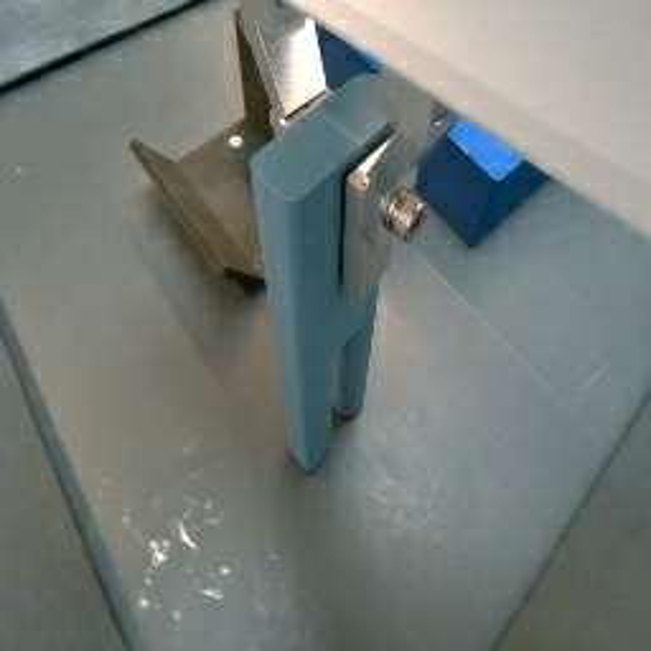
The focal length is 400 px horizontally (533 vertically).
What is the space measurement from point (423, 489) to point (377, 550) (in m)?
0.04

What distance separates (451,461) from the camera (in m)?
0.23

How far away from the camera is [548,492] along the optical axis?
0.738 feet

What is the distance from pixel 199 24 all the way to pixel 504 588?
464 millimetres

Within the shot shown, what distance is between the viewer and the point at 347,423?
24.0 centimetres

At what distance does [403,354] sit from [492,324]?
2.61 inches

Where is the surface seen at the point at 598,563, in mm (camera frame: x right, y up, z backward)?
(135, -86, -189)

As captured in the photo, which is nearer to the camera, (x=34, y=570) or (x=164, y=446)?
(x=34, y=570)

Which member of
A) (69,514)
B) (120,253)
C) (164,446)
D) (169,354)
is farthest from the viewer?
(120,253)

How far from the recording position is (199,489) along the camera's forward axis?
0.22 metres

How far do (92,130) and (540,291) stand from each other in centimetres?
38.1

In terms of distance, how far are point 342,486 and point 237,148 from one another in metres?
0.22

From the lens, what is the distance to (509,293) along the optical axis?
282 millimetres

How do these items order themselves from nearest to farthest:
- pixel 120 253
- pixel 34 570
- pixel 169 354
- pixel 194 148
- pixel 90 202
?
pixel 34 570 → pixel 169 354 → pixel 120 253 → pixel 90 202 → pixel 194 148

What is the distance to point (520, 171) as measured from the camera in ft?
0.90

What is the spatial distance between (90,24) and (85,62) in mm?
29

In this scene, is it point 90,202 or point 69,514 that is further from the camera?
point 90,202

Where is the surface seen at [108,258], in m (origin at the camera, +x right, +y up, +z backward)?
(-0.154, 0.037, -0.289)

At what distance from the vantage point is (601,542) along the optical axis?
0.20m

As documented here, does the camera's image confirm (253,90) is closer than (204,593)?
No

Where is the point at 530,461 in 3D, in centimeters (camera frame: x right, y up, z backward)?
(12.5, -6.0, -23.2)

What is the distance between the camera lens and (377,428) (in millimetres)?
239

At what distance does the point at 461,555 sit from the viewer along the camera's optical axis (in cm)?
21.0
